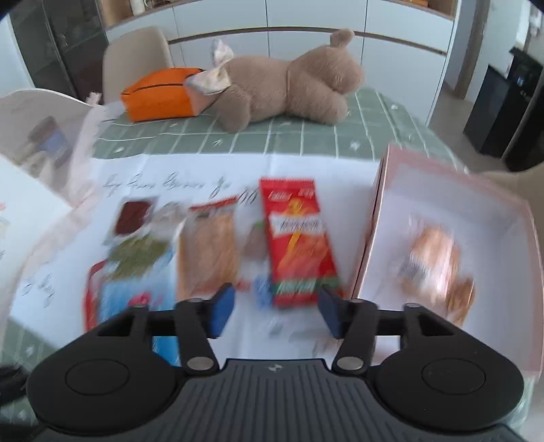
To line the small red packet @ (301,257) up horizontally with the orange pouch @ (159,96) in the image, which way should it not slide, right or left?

right

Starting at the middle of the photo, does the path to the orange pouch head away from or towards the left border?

towards

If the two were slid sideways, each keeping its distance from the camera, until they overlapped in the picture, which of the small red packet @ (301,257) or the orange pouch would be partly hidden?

the orange pouch

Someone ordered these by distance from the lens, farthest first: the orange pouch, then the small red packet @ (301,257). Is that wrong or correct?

correct

